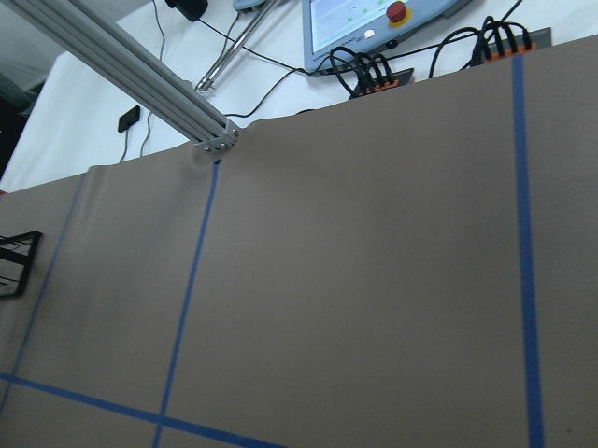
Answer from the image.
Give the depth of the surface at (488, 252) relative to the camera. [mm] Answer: 379 millimeters.
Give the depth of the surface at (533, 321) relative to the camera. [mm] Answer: 337 millimeters.
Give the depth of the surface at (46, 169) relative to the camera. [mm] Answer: 1302 millimeters.
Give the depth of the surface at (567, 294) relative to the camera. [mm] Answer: 328 millimeters.
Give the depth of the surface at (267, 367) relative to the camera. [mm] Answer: 483 millimeters.
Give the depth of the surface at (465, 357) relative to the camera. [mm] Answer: 359 millimeters.
